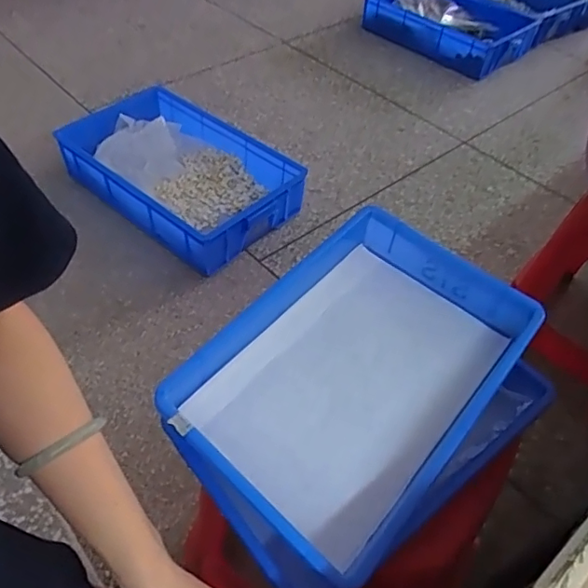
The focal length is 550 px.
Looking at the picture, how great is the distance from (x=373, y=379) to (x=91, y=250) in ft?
3.590

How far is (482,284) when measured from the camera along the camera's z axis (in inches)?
25.59

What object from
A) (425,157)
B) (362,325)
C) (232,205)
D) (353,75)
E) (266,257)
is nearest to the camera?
(362,325)

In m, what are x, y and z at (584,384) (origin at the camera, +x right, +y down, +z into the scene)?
(0.649, 0.201, 1.247)

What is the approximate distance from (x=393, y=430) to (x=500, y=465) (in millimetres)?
141

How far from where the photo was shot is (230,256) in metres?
1.493

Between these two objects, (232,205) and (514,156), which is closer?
(232,205)

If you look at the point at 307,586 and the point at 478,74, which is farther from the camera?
the point at 478,74

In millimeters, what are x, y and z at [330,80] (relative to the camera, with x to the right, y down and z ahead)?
(162, -953, 2428)

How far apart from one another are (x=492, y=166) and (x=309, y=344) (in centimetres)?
155.7

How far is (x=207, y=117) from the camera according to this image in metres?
1.766

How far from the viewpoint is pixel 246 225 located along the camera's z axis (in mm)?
1464

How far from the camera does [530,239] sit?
1612 mm

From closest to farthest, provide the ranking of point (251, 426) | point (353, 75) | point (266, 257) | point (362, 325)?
1. point (251, 426)
2. point (362, 325)
3. point (266, 257)
4. point (353, 75)

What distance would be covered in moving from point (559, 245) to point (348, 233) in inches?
25.94

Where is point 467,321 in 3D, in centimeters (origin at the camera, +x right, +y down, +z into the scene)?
(20.9, 3.4, 66.8)

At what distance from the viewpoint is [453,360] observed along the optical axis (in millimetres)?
631

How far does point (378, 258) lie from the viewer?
72.9 centimetres

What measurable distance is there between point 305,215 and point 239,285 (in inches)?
14.60

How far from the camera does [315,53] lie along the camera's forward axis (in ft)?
8.251

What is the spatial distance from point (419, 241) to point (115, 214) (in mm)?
1144

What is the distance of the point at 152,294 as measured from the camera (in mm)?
1429

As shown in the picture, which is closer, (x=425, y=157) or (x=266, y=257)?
(x=266, y=257)
